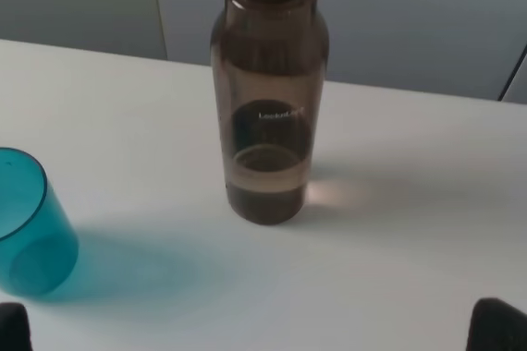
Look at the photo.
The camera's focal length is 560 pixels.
| lateral gap from the gripper to the bottle at (269, 40) | right by 2.3 cm |
| camera-to-bottle at (269, 40) distance | 30.0 cm |
| the teal tumbler at (0, 212) offset left or right of the fingertips | left by 16.2 cm |
| fingertips to the teal tumbler at (0, 212) along approach axis | 27.2 cm |
